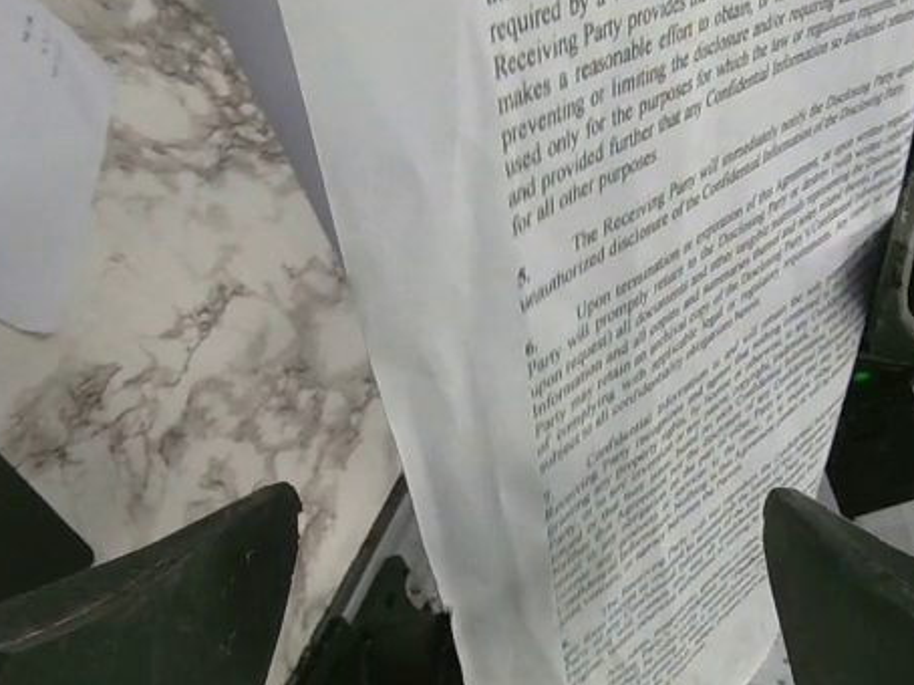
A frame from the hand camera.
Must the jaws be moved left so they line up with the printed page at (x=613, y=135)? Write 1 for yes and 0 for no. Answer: 0
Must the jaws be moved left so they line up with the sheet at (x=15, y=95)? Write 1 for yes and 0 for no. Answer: 1
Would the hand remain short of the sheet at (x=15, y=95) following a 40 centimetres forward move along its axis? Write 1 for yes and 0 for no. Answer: 0
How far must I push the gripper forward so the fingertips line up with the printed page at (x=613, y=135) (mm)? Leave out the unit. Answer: 30
